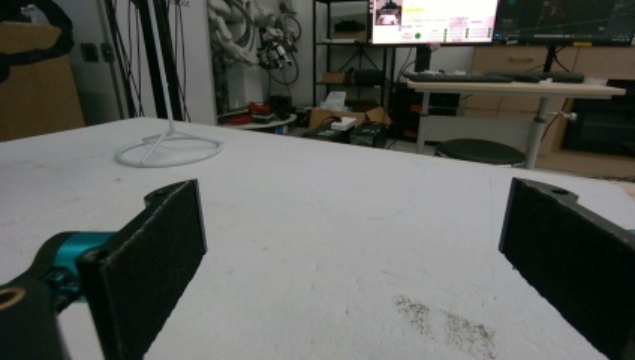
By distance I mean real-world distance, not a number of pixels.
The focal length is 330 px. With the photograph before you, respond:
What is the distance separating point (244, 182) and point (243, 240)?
4.60 inches

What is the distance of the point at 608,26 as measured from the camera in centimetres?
138.2

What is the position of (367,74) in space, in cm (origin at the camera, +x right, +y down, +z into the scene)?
(46.8, -97.3, 300.9)

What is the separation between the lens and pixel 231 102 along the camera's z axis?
3.02m

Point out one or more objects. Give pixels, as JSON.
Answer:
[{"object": "wire stand", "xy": [168, 147]}]

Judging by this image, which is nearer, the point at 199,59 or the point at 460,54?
the point at 199,59

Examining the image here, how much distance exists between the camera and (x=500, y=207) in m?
0.30

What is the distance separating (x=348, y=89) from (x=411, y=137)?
796mm

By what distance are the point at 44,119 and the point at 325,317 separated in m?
1.82

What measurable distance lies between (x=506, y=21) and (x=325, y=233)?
175.2 cm

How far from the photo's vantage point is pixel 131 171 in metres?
0.38

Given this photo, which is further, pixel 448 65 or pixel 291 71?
pixel 291 71

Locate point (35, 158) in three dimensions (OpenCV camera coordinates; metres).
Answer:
(-0.368, -0.028, 0.422)

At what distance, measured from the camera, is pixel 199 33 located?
7.178 ft

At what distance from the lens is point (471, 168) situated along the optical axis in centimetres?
39.4

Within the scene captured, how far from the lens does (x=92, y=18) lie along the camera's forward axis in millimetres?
1655

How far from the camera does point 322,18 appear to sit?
3.18 metres
